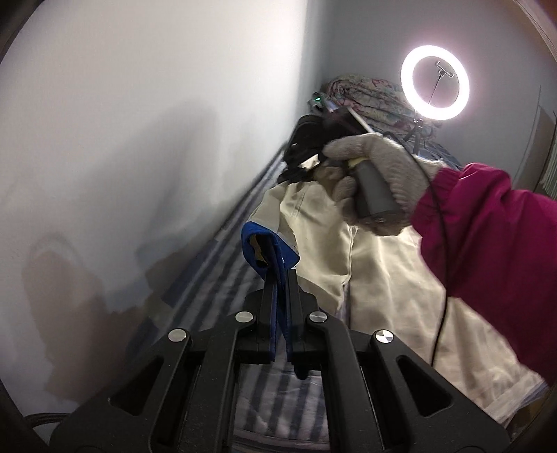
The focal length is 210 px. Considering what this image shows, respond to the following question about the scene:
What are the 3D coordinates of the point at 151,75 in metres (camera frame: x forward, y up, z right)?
(0.143, 0.137, -0.120)

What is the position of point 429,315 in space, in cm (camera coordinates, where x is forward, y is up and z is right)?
(22.5, -13.3, 21.1)

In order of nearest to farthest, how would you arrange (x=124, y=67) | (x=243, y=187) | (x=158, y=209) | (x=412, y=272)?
(x=124, y=67) < (x=158, y=209) < (x=412, y=272) < (x=243, y=187)

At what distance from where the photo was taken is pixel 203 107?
23.7cm

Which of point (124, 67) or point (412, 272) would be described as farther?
point (412, 272)

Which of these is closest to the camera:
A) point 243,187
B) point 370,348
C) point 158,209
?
point 370,348

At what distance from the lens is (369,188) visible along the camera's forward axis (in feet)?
0.631

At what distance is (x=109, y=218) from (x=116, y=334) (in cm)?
13.7

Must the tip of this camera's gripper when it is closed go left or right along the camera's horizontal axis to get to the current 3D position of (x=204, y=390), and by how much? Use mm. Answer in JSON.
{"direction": "left", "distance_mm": 20}

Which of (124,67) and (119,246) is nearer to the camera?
(124,67)

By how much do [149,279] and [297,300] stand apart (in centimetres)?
21.7

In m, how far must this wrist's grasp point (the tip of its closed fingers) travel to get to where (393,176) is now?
0.136

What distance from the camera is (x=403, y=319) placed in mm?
226

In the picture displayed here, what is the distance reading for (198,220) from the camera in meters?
0.305

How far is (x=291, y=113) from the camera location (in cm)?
63.5

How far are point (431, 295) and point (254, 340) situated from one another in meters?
0.299

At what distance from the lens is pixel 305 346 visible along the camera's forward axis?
65 millimetres

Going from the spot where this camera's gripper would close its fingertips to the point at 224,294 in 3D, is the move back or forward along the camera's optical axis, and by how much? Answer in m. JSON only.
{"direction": "forward", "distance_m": 0.115}

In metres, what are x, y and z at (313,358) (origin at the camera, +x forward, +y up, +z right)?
(0.064, -0.049, 0.012)

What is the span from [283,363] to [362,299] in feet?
0.414

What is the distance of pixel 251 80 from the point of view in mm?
329

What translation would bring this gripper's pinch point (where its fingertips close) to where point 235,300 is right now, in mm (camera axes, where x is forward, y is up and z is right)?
(112, -61, -51)

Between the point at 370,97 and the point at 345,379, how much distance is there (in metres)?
1.338

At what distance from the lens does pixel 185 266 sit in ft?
0.968

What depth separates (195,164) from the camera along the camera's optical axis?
0.264 metres

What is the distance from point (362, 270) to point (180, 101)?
1.023 ft

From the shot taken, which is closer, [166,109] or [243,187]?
[166,109]
